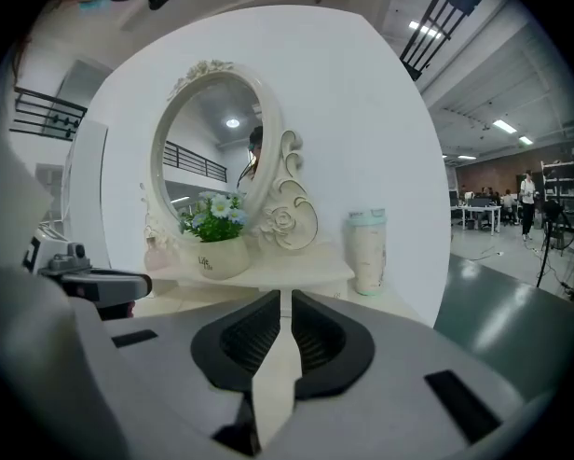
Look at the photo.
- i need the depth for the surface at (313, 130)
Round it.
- Depth: 12 inches.
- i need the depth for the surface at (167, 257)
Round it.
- Depth: 15 inches.
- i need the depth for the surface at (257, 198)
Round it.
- Depth: 13 inches.
